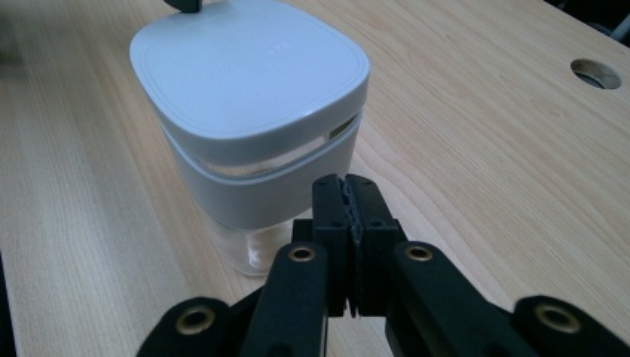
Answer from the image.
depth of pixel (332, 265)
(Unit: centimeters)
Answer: 8.0 centimeters.
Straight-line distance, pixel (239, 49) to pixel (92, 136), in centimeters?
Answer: 17.4 centimeters.
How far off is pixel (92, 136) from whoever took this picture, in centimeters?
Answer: 23.2 centimeters.
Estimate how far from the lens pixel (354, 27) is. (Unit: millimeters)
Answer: 339 millimeters.
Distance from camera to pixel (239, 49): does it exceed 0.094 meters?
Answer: Yes.
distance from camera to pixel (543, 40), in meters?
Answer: 0.358 meters.
